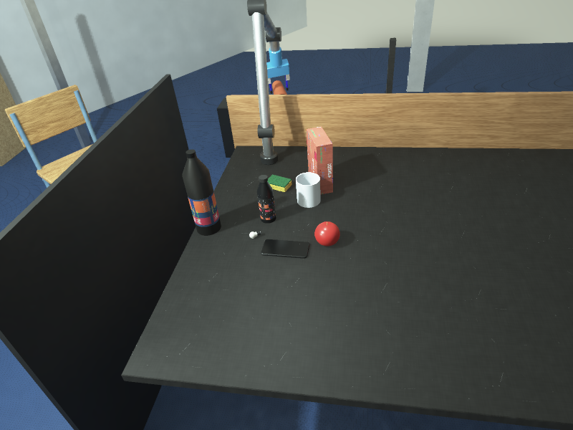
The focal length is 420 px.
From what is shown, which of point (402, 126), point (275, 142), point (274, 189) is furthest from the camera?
point (275, 142)

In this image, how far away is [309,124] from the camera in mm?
1861

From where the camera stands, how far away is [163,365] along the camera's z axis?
42.49 inches

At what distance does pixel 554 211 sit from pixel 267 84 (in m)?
1.14

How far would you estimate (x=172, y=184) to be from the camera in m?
1.90

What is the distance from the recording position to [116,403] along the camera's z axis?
1.51 meters

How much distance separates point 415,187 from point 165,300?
1.00 metres

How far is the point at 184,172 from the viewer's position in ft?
4.42

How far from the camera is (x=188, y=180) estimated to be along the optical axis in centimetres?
134.2

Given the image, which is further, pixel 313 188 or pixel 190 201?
pixel 313 188

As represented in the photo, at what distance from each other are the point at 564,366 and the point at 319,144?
0.96 meters

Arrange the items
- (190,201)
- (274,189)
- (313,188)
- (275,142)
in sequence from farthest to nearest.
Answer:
(275,142) > (274,189) > (313,188) > (190,201)

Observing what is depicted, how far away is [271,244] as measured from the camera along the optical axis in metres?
1.40

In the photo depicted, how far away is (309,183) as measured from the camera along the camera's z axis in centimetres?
159.8

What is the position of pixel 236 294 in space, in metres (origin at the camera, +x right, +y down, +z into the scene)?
(-0.148, 0.238, 1.251)

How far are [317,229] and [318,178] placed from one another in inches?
10.39

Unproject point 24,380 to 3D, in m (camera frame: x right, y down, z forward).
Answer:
(-1.208, 0.762, 1.941)

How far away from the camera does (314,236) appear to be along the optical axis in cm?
143.4

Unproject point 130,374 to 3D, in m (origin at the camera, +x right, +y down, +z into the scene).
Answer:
(-0.395, 0.404, 1.067)

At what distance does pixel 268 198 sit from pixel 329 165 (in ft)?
0.89

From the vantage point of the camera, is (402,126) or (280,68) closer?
(402,126)

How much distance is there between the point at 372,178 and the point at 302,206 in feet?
1.06
